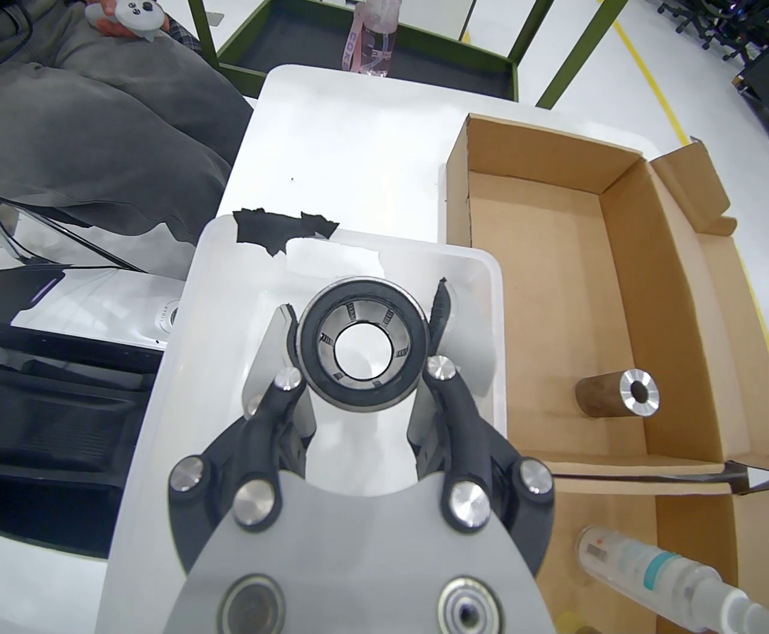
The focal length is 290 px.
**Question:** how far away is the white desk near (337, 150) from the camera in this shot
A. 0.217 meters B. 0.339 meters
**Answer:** B.

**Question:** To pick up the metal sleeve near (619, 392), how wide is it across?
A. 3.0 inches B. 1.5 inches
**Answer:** B.

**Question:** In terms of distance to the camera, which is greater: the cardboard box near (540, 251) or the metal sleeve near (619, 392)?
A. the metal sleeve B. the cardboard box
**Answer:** B.

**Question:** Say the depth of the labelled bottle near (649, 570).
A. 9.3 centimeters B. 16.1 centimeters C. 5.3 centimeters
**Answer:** B.

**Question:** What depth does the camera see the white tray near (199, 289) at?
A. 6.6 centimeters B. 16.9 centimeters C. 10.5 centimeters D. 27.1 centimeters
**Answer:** B.

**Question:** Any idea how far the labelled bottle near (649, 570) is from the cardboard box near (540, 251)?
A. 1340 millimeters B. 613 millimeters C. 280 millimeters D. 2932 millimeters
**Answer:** C.

